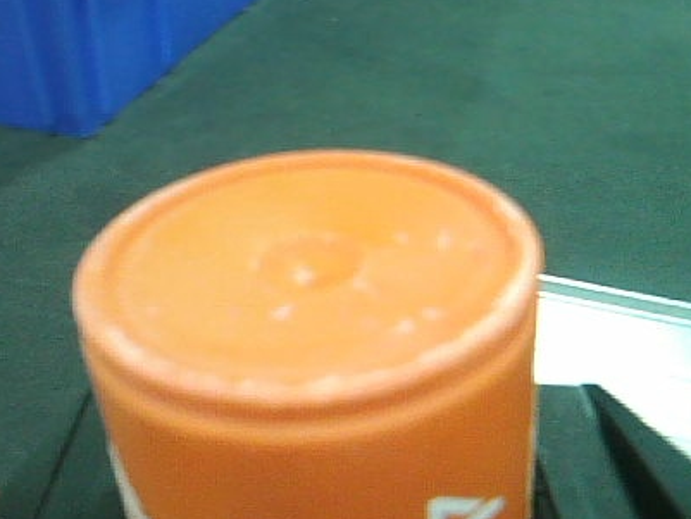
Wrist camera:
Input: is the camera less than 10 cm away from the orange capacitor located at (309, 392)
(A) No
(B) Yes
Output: (B) Yes
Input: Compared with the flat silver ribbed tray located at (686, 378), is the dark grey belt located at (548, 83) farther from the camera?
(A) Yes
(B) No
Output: (A) Yes
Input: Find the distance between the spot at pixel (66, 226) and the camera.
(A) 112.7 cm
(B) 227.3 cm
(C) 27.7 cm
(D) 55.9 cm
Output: (D) 55.9 cm
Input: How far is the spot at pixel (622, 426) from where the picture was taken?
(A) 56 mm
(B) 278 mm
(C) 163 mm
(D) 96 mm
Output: (D) 96 mm
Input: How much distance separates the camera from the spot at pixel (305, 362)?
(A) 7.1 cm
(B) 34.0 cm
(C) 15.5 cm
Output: (A) 7.1 cm
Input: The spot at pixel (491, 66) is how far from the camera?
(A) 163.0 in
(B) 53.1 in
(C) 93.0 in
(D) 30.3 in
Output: (D) 30.3 in
